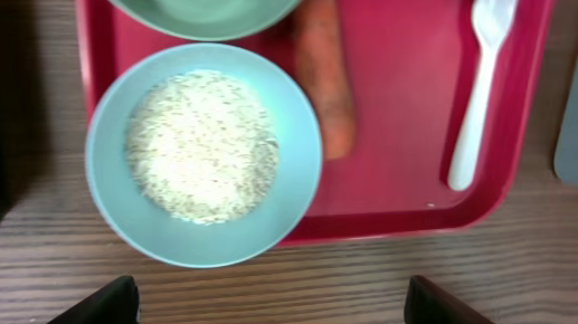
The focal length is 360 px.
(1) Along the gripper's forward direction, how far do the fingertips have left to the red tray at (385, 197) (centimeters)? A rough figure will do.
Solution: 16 cm
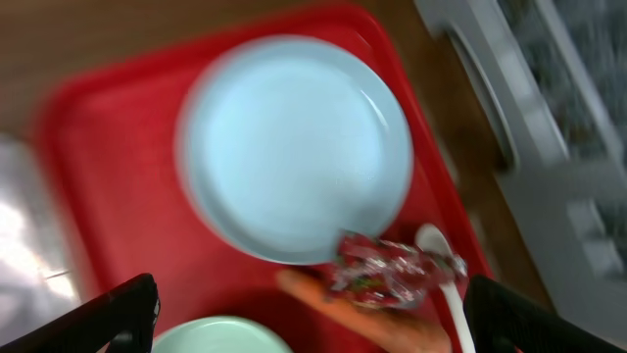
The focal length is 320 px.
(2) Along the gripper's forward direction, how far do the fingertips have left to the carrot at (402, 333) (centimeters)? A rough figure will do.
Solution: 9 cm
